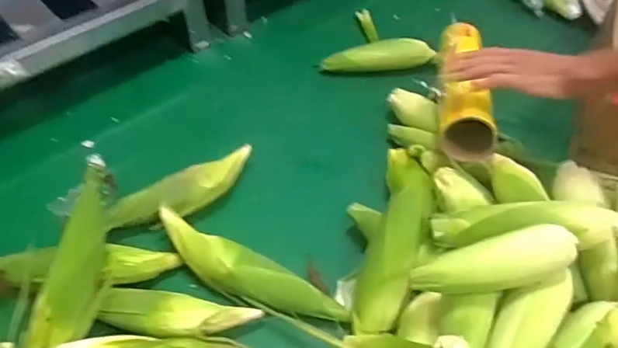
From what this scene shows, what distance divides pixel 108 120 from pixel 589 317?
915 millimetres

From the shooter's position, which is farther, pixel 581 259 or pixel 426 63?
pixel 426 63

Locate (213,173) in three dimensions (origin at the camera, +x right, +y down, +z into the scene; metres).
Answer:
(-0.165, -0.001, 0.867)

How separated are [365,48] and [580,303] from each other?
2.207ft

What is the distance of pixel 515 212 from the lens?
676 mm

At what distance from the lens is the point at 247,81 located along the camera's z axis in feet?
3.707

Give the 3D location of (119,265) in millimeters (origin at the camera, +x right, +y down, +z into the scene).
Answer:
(-283, 137, 755)

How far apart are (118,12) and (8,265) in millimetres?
533

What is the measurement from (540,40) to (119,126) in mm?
1043

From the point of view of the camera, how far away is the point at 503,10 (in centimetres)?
131.3

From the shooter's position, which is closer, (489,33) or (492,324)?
(492,324)

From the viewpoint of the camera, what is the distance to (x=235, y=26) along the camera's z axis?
1.223 meters

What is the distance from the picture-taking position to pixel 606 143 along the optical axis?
80.7cm

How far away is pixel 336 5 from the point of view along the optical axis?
4.323 ft

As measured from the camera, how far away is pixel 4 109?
1.084m

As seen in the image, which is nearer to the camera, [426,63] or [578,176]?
[578,176]

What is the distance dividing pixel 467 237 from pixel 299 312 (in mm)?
259

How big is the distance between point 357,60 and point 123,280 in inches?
26.17

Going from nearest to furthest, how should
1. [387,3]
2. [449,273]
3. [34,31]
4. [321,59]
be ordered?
[449,273]
[34,31]
[321,59]
[387,3]

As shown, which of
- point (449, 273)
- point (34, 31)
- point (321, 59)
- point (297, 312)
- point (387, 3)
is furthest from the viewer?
point (387, 3)

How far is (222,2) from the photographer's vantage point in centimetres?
117.1

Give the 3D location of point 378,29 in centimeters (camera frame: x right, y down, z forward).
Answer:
(17.1, -35.6, 123.8)

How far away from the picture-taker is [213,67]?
44.90 inches
